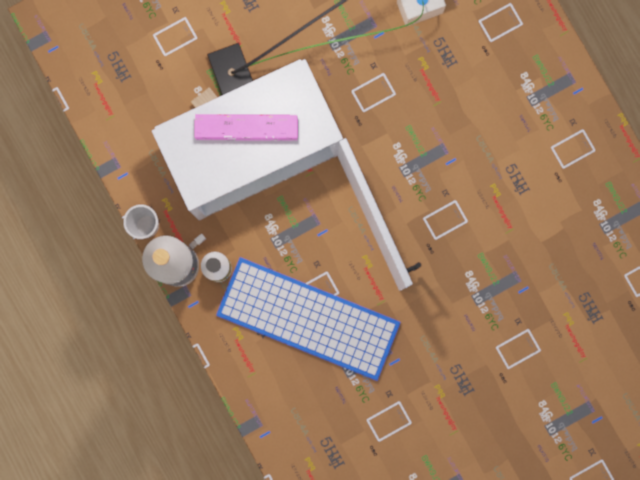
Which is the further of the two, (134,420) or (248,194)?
(134,420)

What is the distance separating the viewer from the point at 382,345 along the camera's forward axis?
282.4 cm

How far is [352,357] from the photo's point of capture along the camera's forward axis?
2.826 m

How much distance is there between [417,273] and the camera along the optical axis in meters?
2.852

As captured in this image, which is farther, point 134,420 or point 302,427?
point 134,420

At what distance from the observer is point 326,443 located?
2827 millimetres

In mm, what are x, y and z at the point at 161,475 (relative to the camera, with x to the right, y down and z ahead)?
(-396, 589, 3438)

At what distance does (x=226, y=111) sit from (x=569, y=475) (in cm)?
102.2

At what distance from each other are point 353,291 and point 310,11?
0.596 meters

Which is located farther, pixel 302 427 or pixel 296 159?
pixel 302 427

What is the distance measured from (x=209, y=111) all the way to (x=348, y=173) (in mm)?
323

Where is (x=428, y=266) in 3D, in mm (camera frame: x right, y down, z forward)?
(225, 55, 2853)

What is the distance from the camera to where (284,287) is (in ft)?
9.294

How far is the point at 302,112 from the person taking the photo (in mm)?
2652

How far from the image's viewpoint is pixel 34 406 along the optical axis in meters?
3.450

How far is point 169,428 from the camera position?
3446mm

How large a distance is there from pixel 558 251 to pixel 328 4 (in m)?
0.706
